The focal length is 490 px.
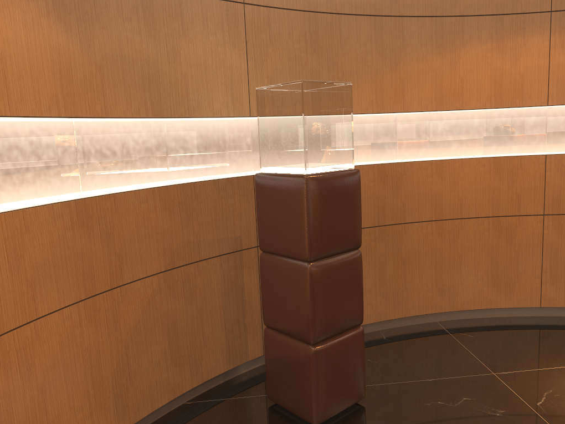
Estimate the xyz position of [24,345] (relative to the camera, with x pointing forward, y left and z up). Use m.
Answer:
(2.20, 1.16, -0.60)

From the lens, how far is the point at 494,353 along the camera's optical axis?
374cm

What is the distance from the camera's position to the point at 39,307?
2.28m

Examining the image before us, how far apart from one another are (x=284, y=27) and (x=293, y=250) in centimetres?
168

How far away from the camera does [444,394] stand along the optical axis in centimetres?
320

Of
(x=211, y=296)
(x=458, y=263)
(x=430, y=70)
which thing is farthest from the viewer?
(x=458, y=263)

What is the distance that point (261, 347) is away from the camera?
3646mm

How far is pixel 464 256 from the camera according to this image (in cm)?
429

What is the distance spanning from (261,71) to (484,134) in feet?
6.59

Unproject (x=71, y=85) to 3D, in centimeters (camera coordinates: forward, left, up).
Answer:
(241, 104, 62)

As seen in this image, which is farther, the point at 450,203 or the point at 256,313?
the point at 450,203

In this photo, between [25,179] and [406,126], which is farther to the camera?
[406,126]

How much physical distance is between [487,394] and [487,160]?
194 centimetres

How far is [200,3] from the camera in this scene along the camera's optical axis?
10.0ft

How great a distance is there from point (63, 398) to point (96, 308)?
0.45m

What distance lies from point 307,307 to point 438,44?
8.27 feet

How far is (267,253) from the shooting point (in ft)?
9.85

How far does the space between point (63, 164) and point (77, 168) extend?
8cm

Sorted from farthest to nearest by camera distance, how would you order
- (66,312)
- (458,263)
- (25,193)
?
(458,263) → (66,312) → (25,193)

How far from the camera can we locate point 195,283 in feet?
10.4

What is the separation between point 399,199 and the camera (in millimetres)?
4100

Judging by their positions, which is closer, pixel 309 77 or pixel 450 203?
pixel 309 77

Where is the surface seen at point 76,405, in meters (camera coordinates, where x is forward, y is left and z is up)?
(2.49, 1.05, -0.98)
